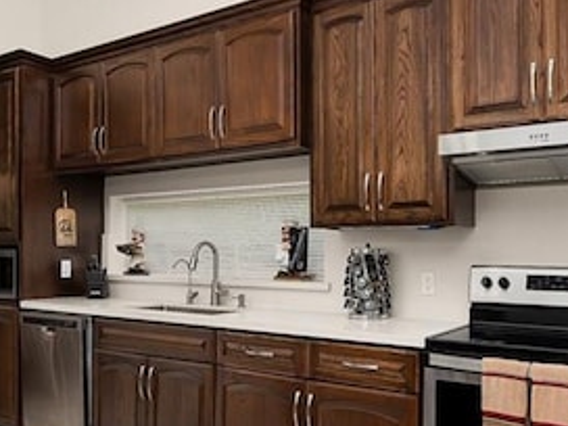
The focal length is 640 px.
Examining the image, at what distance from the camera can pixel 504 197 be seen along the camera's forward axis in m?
2.99

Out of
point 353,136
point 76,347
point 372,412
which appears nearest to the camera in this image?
point 372,412

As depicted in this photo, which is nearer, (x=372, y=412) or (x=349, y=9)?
(x=372, y=412)

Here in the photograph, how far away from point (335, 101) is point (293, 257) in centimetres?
99

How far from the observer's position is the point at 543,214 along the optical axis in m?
2.87

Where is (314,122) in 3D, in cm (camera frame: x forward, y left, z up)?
(326, -16, 45)

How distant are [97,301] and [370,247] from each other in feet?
6.49

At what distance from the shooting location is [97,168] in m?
4.20

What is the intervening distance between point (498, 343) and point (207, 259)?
2261 mm

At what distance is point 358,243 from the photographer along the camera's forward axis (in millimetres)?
3451

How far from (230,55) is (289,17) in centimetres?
41

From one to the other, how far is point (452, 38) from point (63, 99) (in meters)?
2.74

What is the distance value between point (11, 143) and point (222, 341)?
216 centimetres

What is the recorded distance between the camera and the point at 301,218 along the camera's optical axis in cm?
377

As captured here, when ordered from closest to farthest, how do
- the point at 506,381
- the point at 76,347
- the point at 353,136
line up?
the point at 506,381 < the point at 353,136 < the point at 76,347

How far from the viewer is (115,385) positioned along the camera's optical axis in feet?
11.7

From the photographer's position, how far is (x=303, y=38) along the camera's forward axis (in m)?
3.29

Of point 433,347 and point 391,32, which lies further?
point 391,32

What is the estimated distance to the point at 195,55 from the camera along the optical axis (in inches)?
145

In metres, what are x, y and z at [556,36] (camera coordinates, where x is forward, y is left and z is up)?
(2.50, -1.06, 0.68)

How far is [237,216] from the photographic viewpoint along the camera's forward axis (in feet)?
13.3

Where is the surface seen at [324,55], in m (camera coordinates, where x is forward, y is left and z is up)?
(3.23, -0.21, 0.78)

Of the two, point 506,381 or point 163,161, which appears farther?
point 163,161
